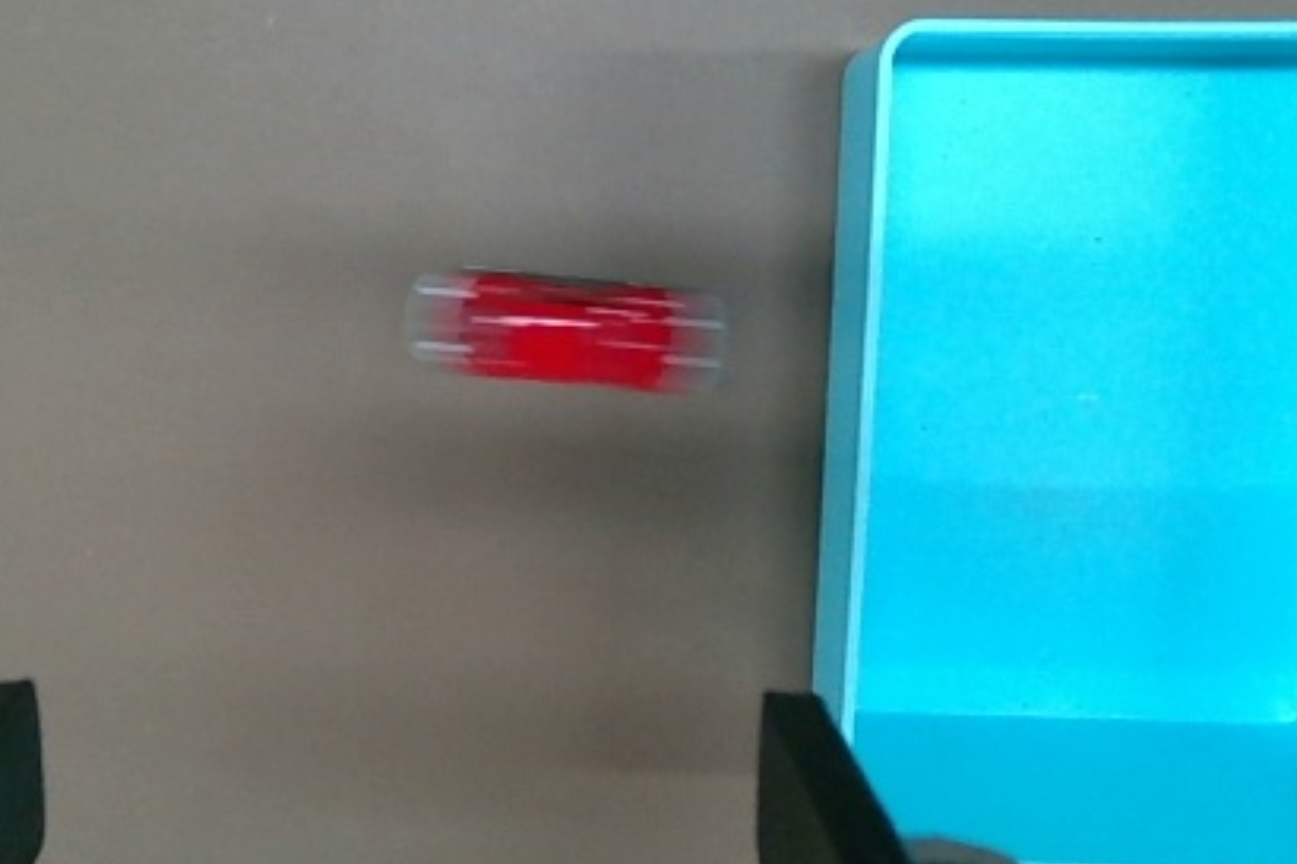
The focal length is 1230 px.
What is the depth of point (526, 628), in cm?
56.7
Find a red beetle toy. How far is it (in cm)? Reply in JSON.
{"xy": [570, 330], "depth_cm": 49.4}
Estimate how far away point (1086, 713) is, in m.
0.563
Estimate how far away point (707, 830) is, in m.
0.580
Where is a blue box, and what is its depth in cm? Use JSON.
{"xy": [852, 403], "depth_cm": 47.3}
